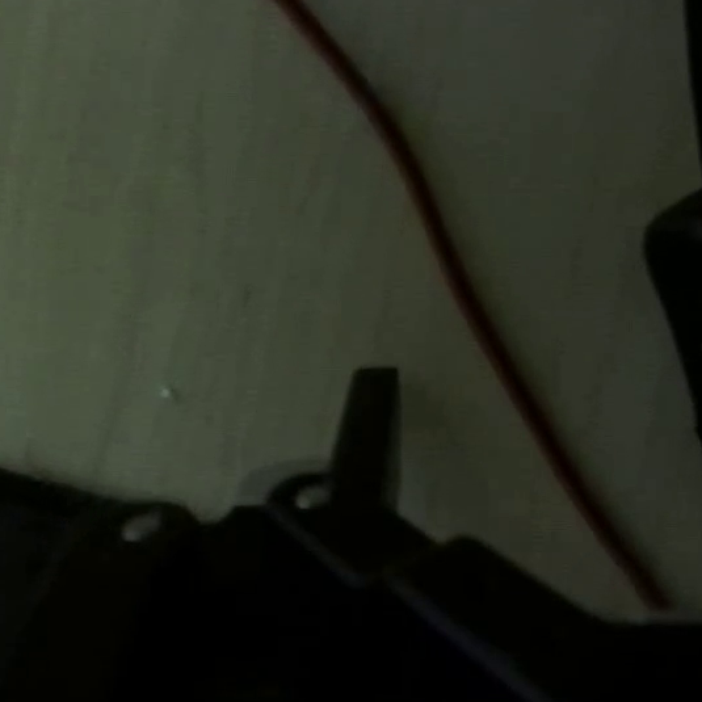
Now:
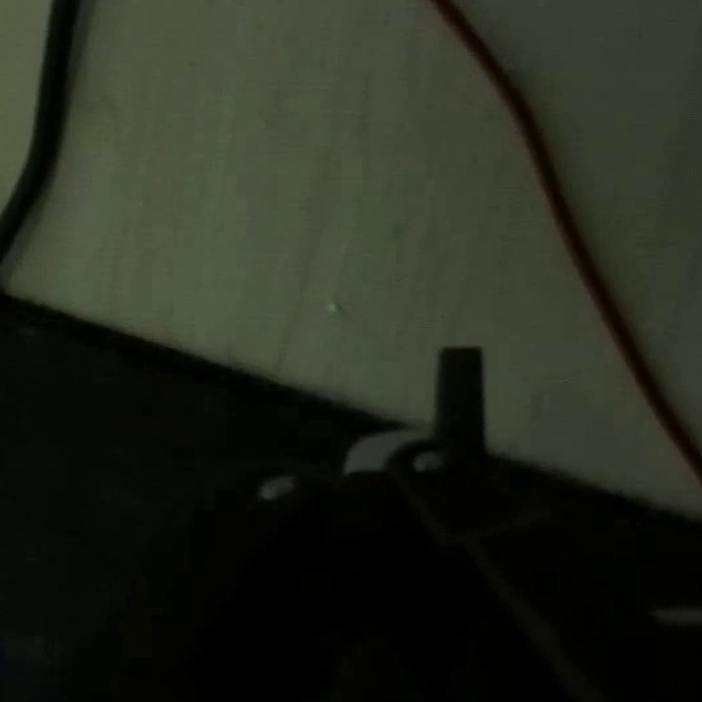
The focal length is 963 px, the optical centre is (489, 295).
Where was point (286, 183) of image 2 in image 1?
[98, 234]
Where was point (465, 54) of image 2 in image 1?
[322, 67]
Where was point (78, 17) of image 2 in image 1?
out of view
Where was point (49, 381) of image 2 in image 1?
out of view
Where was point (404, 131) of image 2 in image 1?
[249, 165]
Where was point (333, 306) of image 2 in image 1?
[165, 390]
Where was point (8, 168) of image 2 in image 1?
out of view
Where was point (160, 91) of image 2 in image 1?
out of view
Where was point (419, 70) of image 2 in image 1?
[265, 87]
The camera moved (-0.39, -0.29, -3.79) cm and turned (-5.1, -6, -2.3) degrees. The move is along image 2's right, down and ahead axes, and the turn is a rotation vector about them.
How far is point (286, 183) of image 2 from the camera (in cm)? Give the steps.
Match in image 1: (98, 234)
Lens distortion: small
Without the rotation = (98, 234) rotated by (5.1, 6, 2.3) degrees = (212, 138)
Shift in x = 212 - 286 = -74 px
Pixels from centre = 212 - 489 = -277 px
Depth = (focal length * move right - pixels from centre * move ahead) / shift = (963 * (-0.39) - (-277) * (-3.79)) / (-74) = (-375.57 - 1049.83) / (-74) = -1425.4 / (-74) = 19.3 cm
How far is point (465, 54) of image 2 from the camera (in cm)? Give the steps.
Match in image 1: (322, 67)
Lens distortion: small
Without the rotation = (322, 67) rotated by (5.1, 6, 2.3) degrees = (433, -27)
Shift in y = -27 - 54 = -81 px
Pixels from centre = -27 - 295 = -322 px
Depth = (focal length * move down - pixels from centre * move ahead) / shift = (963 * (-0.29) - (-322) * (-3.79)) / (-81) = (-279.27 - 1220.38) / (-81) = -1499.65 / (-81) = 18.5 cm
